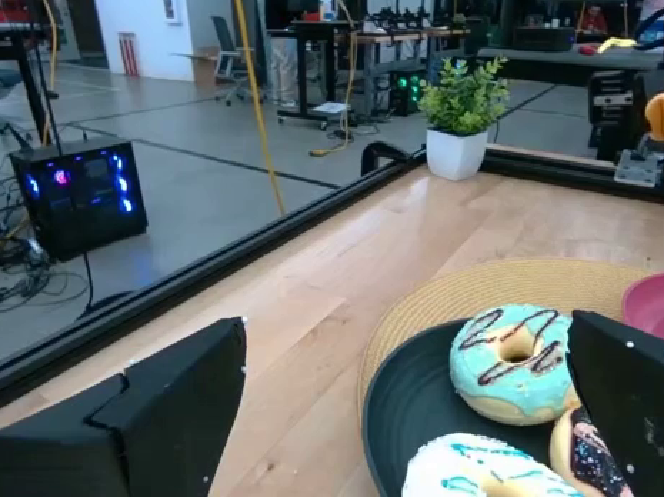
The red round plate near 657,294, left or right of the fingertips, and how much (inches)? Tell me briefly.
Answer:
My estimate is 9.2 inches to the right.
What's the depth to the black plate near 416,410 (inches)? Tell me briefly.
Answer:
The depth is 10.8 inches.
Please report the distance between the fingertips and the teal donut. Answer in inches. Tell me briefly.
Answer:
Around 7.7 inches to the teal donut.
Give the depth of the red round plate near 657,294 relative to the camera. Answer in inches. Tell me briefly.
Answer:
Looks like 14.9 inches.
Give the horizontal offset in the image from the fingertips to the black plate near 416,410. Answer in inches. Tell me briefly.
Answer:
Approximately 0.9 inches to the right.
